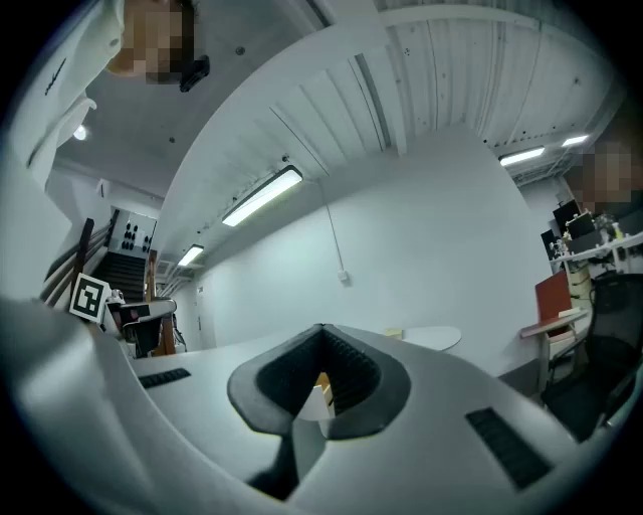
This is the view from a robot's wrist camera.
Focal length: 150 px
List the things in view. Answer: Ceiling lights, stairs, black-and-white square marker, chair, desk, monitors, people
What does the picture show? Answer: A fisheye view of a white-walled indoor workspace with ceiling lights, a staircase on the left, a chair and desk on the right, and people at the edges.
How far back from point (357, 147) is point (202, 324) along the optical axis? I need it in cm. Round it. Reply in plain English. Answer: Point (202, 324) is 151 cm farther back.
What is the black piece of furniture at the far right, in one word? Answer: Chair
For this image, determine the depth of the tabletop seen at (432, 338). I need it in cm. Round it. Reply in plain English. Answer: Roughly 75 cm from the viewpoint.
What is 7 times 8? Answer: It's 56
